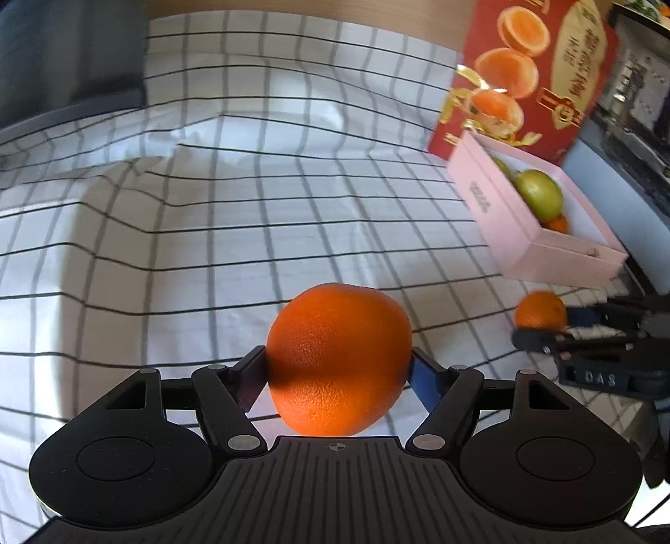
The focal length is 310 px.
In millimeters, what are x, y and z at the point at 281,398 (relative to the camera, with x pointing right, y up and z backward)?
(-22, -49, -117)

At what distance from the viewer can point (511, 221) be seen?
0.268m

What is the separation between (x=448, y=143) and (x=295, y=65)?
23.7 centimetres

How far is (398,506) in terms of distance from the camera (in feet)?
0.140

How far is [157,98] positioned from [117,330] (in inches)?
10.28

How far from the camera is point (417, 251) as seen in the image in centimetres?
27.6

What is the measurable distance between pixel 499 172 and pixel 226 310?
289mm

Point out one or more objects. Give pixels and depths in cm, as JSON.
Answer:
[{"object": "white checked cloth", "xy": [251, 188], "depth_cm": 28.9}, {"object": "mandarin", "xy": [540, 311], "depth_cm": 18.9}, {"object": "pink box", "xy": [490, 201], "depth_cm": 30.2}]

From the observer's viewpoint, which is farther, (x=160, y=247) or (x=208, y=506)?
(x=160, y=247)

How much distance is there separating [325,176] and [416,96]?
0.221 metres

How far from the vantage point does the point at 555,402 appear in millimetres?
67

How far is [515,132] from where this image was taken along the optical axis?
0.356 metres

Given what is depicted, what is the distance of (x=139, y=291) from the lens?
0.626 feet

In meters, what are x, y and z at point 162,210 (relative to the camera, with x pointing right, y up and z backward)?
(-0.152, 0.057, -0.243)

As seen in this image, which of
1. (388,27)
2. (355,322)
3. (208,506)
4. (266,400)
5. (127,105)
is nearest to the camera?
(208,506)

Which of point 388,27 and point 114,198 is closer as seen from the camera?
point 114,198

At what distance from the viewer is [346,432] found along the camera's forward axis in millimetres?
116

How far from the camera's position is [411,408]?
0.590 ft
